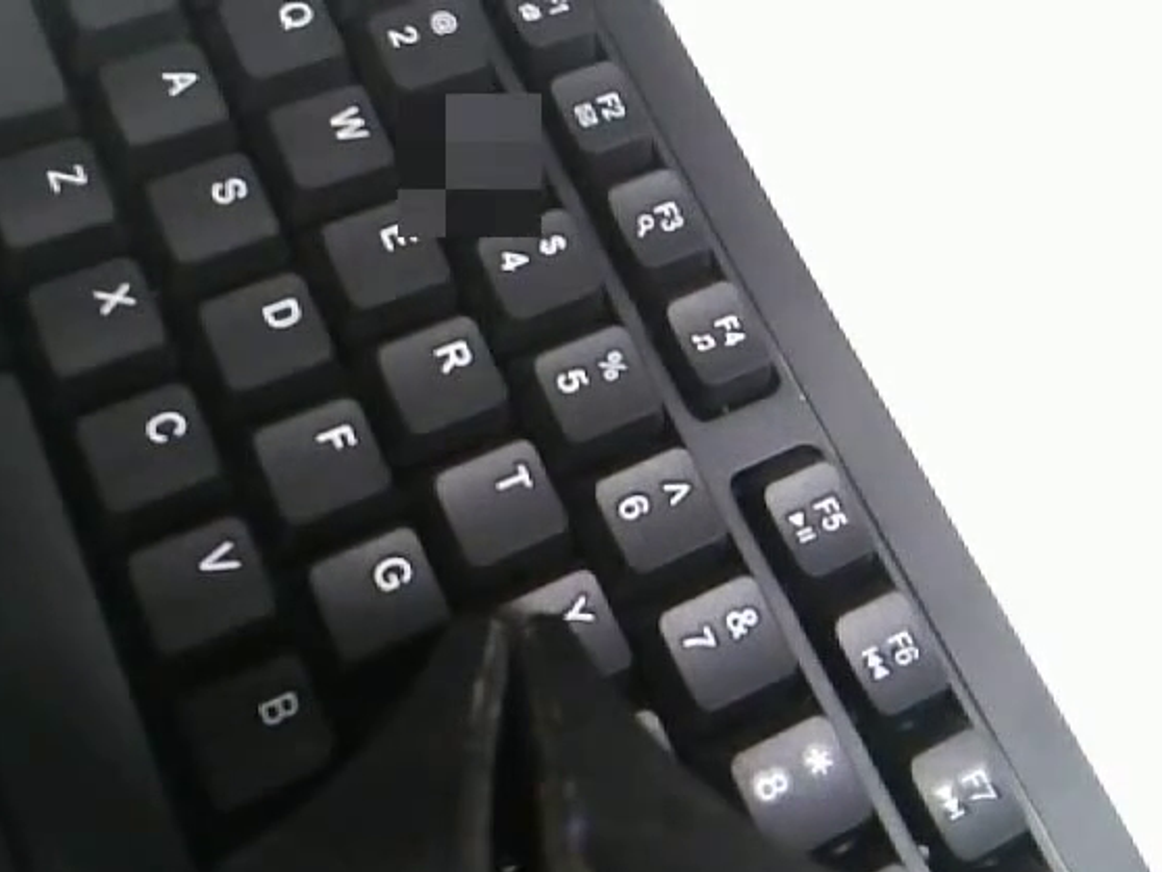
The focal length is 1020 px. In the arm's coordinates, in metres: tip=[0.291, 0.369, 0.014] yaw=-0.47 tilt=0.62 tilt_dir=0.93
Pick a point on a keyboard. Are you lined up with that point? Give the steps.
Keyboard: at (192, 431)
Spot straight below the gripper: (501, 742)
Error right in the picture ≈ -0.039 m
Error up in the picture ≈ 0.037 m
Picture right, in the arm's axes = (cos(yaw), sin(yaw)) = (cos(-0.47), sin(-0.47)) = (0.892, -0.453)
Picture up, in the arm's axes = (-sin(yaw), cos(yaw)) = (0.453, 0.892)
Move = error right × picture right + error up × picture up = -0.039 × (0.892, -0.453) + 0.037 × (0.453, 0.892) = (-0.018, 0.051) m
New position = tip + move = (0.291, 0.369) + (-0.018, 0.051) = (0.273, 0.420) m
Length of the move = √((-0.018)² + 0.051²) = 0.054 m
Lined up (within 0.02 m)? 0.054 ≥ 0.02, so no
